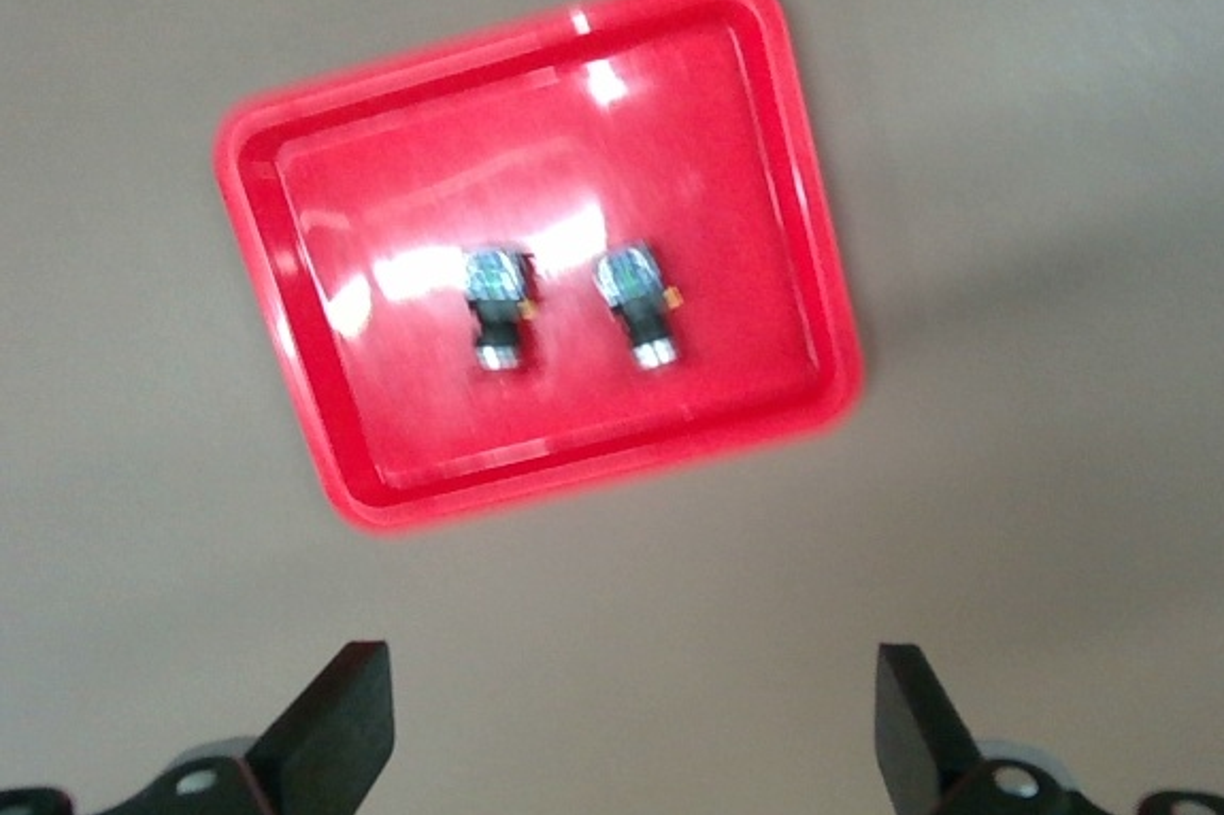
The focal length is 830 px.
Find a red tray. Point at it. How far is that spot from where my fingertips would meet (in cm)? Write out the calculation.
Where the fingertips would meet: at (636, 695), depth ~ 16.4 cm
Red tray: at (588, 128), depth ~ 48.5 cm
Ahead = object depth - fingertip depth = 48.5 - 16.4 = 32.1 cm
Right of the fingertips ~ -4.8 cm
Down from the fingertips ~ -21.2 cm
Total distance = sqrt(ahead**2 + right**2 + down**2) = sqrt(32.1**2 + (-4.8)**2 + (-21.2)**2) = 38.8 cm
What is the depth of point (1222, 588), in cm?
52.9
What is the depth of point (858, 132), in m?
0.482
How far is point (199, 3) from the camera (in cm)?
47.7
